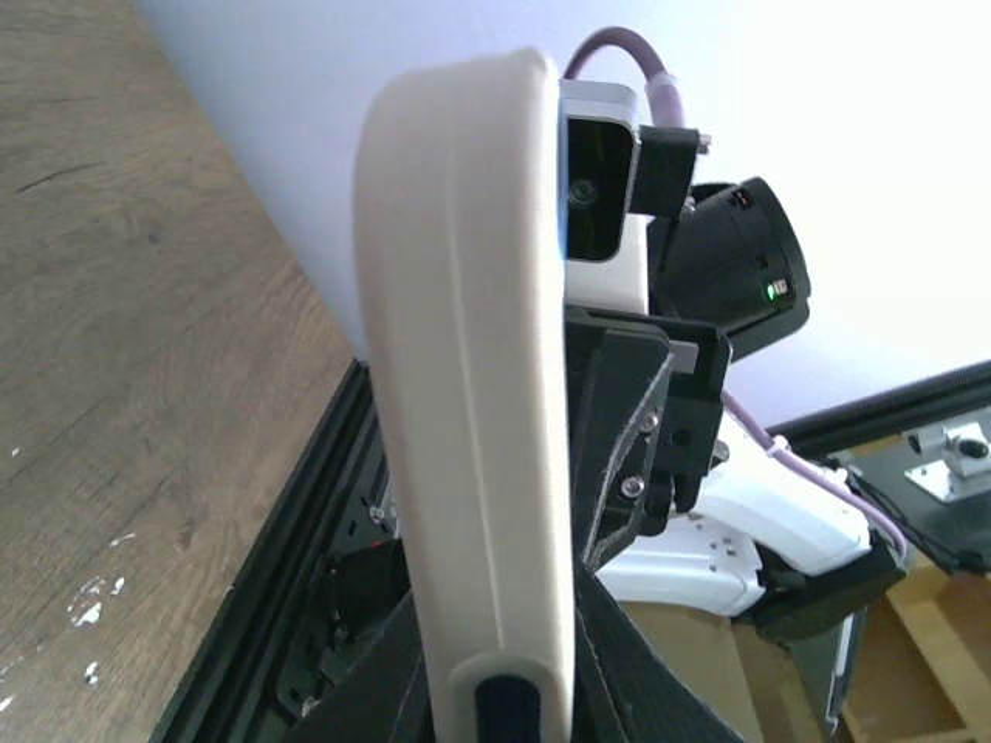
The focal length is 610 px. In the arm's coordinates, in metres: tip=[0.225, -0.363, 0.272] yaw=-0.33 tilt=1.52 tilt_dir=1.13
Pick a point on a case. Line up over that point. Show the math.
Case: at (465, 387)
Going straight down, the gripper lands: left of the picture
Error right in the picture ~ -0.049 m (measured parallel to the ground, though from here the point appears right of the landing spot)
Error up in the picture ~ -0.022 m
Picture right, in the arm's axes = (cos(yaw), sin(yaw)) = (cos(-0.33), sin(-0.33)) = (0.946, -0.324)
Picture up, in the arm's axes = (-sin(yaw), cos(yaw)) = (0.324, 0.946)
Move = error right * picture right + error up * picture up = -0.049 * (0.946, -0.324) + (-0.022) * (0.324, 0.946) = (-0.053, -0.005) m
Goal = tip + move = (0.225, -0.363) + (-0.053, -0.005) = (0.172, -0.368) m
Distance to move = sqrt((-0.053)**2 + (-0.005)**2) = 0.053 m
Lined up before moving (within 0.02 m)? 0.053 >= 0.02, so no
